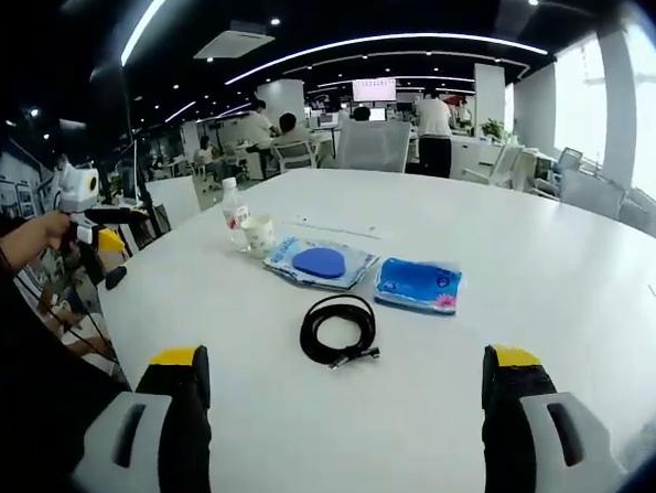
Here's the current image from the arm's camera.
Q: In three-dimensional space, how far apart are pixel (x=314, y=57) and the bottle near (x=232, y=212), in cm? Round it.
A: Roughly 548 centimeters.
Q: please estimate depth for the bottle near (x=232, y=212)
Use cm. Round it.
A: Roughly 50 centimeters.
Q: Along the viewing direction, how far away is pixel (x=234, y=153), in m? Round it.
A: Roughly 4.35 meters.
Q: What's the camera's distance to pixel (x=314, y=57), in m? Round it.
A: Roughly 4.01 meters.
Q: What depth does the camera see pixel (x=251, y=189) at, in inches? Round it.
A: Roughly 42 inches.
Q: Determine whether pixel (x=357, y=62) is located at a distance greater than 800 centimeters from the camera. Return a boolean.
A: False
